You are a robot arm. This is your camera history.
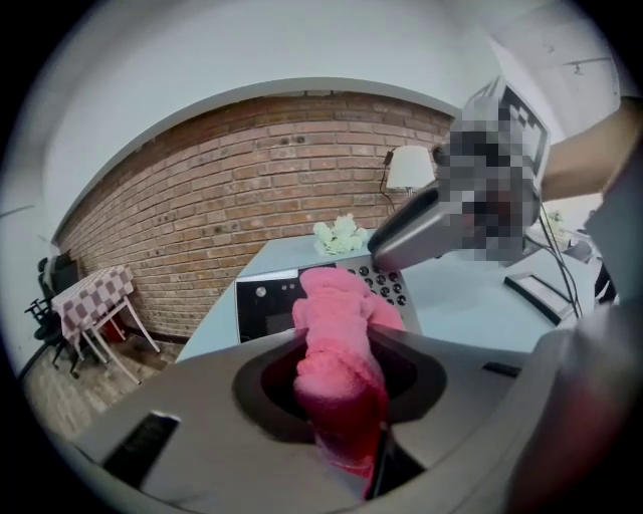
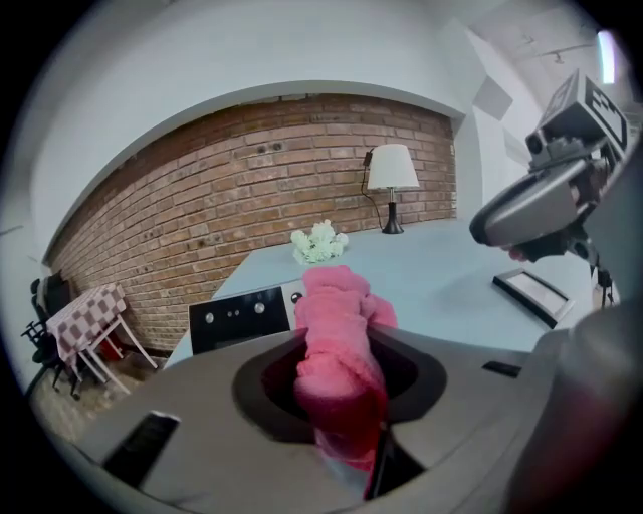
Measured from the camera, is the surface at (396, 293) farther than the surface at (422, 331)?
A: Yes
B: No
A
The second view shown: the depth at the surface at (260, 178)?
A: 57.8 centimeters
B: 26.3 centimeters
A
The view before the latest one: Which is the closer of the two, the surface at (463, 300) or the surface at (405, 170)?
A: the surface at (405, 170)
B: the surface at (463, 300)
B
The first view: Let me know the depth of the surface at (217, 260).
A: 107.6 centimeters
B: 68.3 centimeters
B
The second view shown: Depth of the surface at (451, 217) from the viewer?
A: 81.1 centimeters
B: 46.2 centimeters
A
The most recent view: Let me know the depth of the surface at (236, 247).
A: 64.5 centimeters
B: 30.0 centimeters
A
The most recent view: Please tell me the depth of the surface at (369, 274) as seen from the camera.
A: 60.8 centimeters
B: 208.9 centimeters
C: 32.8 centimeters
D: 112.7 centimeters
C
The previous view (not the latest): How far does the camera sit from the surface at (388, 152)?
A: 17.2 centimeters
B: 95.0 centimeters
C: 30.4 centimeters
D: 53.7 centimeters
D
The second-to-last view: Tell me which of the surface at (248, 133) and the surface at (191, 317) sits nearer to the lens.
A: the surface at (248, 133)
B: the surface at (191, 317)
A
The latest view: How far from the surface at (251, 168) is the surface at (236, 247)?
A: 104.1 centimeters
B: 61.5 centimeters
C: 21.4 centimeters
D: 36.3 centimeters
D
